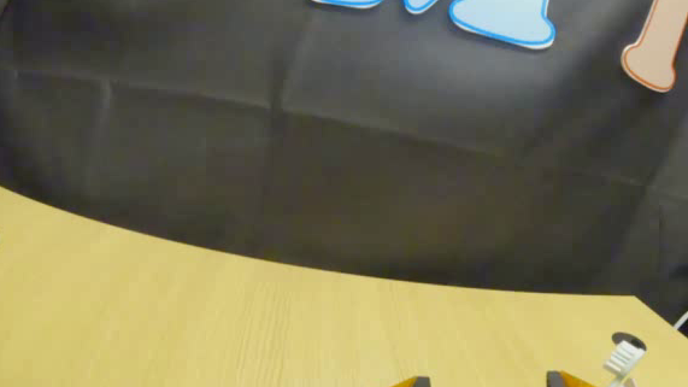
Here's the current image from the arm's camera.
**Question:** Give a pixel on the pale wood worktop, and its distance along the optical axis in centimeters. Not visible? Then just say 'skip'.
**Answer:** x=182, y=340, 35.1 cm

